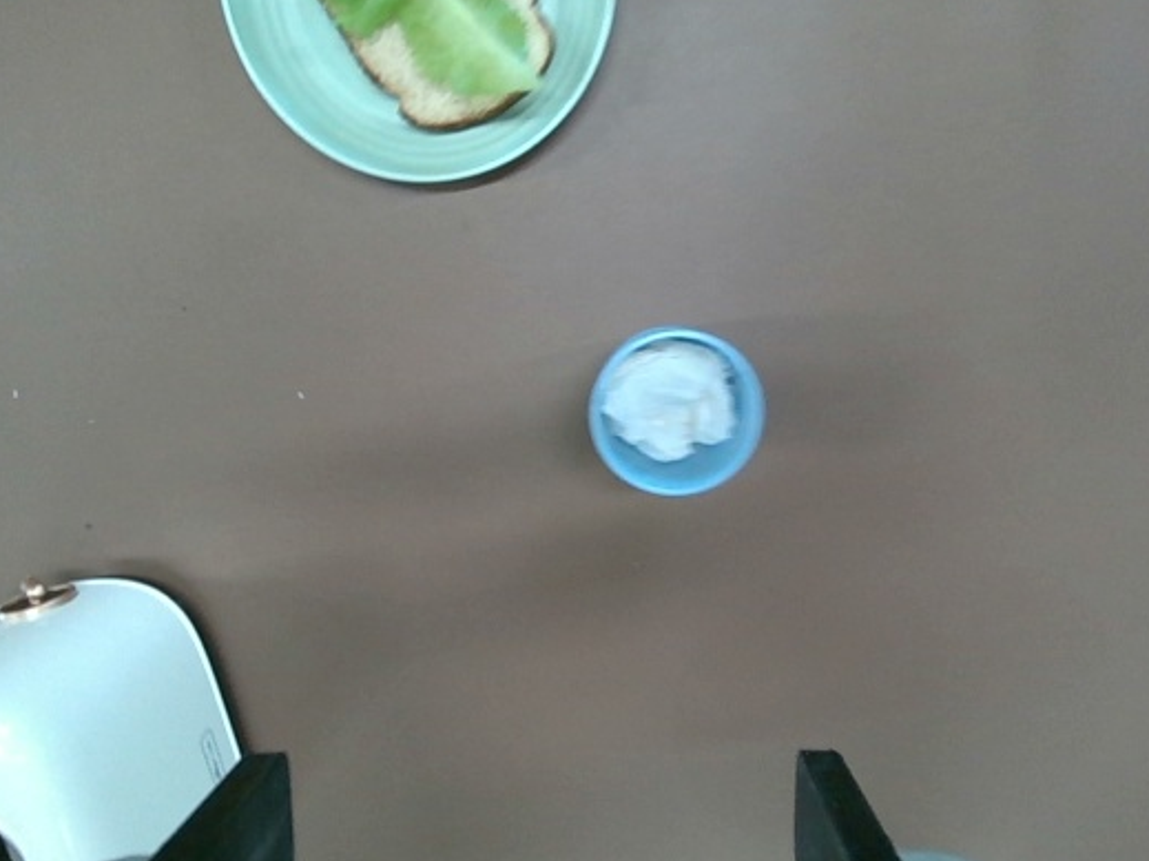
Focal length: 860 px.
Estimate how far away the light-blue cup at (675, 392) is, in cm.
43.5
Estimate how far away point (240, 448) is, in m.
0.511
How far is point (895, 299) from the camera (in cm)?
49.1
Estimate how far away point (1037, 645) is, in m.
0.544
